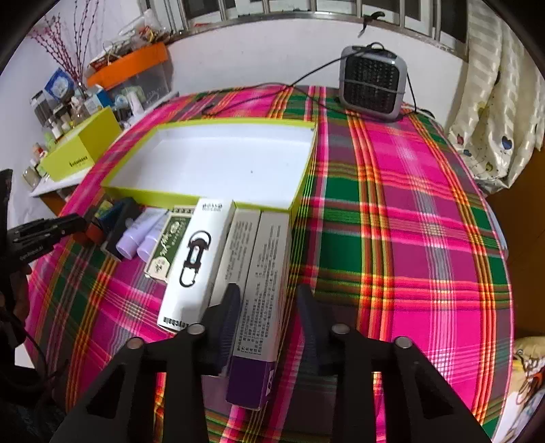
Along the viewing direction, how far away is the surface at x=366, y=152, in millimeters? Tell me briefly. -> From the viewpoint of this photo, the surface at x=366, y=152 is 247 millimeters away.
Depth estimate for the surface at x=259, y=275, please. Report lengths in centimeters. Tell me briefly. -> The surface at x=259, y=275 appears at a camera distance of 13.3 centimeters.
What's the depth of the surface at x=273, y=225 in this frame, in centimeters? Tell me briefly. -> Looking through the camera, the surface at x=273, y=225 is about 15.3 centimeters away.
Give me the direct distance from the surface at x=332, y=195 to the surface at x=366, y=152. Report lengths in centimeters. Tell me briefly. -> Going straight from the surface at x=332, y=195 to the surface at x=366, y=152 covers 10.2 centimeters.
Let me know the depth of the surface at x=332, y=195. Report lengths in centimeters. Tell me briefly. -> From the viewpoint of this photo, the surface at x=332, y=195 is 21.0 centimeters away.
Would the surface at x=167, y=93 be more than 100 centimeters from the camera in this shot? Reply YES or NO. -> NO
